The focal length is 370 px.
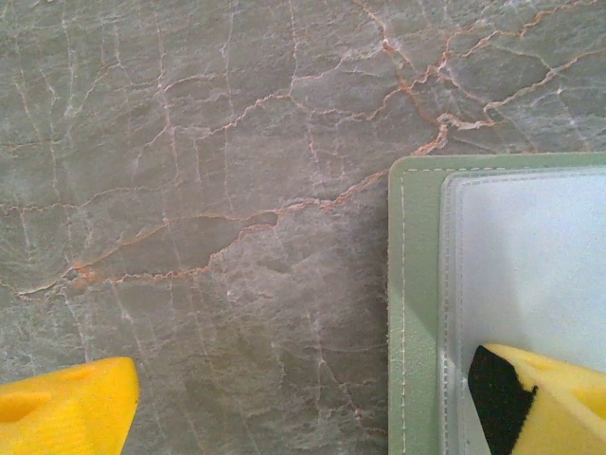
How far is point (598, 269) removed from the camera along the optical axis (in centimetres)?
8.8

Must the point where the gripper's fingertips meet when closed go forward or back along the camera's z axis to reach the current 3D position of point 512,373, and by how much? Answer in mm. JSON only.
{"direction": "back", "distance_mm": 17}

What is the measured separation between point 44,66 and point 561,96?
0.546 feet

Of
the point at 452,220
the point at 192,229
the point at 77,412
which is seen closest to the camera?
the point at 77,412

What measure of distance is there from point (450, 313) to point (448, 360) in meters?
0.013

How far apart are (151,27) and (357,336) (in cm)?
12.0

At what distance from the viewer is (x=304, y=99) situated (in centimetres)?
11.2

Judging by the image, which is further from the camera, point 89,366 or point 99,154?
point 99,154

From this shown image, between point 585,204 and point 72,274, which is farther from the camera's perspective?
point 72,274

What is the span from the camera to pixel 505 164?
3.79 inches

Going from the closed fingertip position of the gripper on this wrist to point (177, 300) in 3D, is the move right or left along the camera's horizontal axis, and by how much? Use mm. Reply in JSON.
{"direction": "left", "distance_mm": 39}

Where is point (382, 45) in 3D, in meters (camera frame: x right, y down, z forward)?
(0.024, -0.053, 0.108)

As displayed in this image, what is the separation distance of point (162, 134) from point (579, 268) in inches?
4.86

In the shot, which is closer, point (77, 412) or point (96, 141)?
point (77, 412)

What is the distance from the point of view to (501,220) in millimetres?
92

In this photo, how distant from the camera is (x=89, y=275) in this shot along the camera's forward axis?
4.90 inches

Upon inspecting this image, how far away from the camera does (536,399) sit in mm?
69

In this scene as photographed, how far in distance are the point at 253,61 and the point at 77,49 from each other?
0.066 metres

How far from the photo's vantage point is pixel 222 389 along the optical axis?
0.113 meters

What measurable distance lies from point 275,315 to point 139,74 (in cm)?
9.1

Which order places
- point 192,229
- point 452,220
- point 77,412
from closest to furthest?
point 77,412 → point 452,220 → point 192,229

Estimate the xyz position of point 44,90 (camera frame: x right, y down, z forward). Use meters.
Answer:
(-0.091, -0.049, 0.132)

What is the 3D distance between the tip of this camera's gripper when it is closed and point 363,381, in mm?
22

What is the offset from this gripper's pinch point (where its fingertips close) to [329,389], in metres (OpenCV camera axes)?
(0.008, 0.011, 0.013)

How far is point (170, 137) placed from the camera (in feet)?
0.395

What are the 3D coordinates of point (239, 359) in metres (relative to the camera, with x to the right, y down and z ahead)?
(-0.018, 0.040, 0.112)

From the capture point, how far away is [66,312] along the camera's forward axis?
0.412 ft
